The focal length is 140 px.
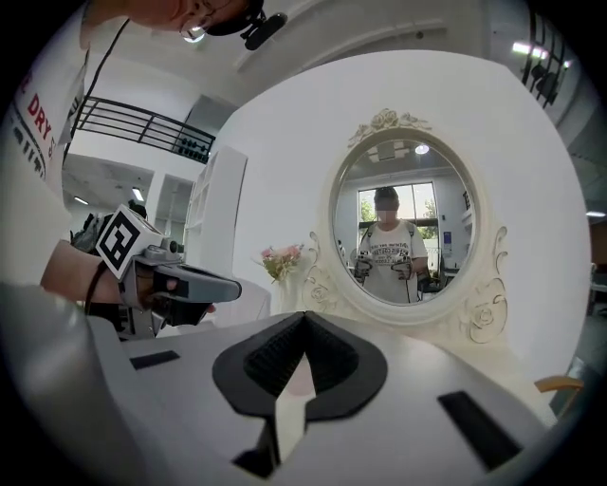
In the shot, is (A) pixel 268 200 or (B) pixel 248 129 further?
(B) pixel 248 129

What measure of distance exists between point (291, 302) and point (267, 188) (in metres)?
0.65

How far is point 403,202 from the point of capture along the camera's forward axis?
405 millimetres

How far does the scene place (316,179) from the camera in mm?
585

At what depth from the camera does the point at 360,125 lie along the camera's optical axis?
435 mm

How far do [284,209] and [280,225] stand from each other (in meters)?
0.08

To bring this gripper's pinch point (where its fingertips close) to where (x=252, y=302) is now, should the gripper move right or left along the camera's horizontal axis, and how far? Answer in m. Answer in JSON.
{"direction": "left", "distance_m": 0.293}

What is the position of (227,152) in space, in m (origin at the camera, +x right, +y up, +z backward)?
(-0.640, 0.733, -0.987)

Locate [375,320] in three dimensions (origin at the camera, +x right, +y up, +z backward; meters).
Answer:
(0.209, -0.235, -0.373)

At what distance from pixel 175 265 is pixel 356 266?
468 mm

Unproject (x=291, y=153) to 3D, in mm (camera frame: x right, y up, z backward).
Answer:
(-74, 490, -724)

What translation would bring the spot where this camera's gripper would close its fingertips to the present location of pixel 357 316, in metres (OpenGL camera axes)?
(0.173, -0.187, -0.308)

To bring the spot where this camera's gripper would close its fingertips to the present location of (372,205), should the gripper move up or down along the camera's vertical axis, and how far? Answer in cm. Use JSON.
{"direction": "up", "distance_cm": 17.8}

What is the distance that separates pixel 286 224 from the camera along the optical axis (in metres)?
0.67

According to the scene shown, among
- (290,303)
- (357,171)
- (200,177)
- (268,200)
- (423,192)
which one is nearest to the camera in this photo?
(423,192)

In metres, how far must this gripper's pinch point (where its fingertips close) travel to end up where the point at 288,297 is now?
0.51

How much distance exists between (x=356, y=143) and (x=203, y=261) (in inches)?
43.99

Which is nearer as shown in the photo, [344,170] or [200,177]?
[344,170]

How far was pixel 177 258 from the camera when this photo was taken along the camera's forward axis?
6.91 inches

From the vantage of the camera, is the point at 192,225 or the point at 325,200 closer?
the point at 325,200

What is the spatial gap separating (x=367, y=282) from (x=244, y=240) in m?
0.81

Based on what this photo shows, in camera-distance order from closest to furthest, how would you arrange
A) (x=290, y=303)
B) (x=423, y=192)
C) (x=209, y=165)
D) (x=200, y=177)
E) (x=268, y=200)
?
(x=423, y=192) → (x=290, y=303) → (x=268, y=200) → (x=209, y=165) → (x=200, y=177)

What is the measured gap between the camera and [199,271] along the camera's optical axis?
0.19 meters

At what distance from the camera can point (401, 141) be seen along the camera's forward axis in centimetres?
40.4

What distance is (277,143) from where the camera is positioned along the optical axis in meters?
0.84

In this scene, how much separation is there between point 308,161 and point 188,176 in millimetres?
3141

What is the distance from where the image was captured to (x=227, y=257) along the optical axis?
1029 mm
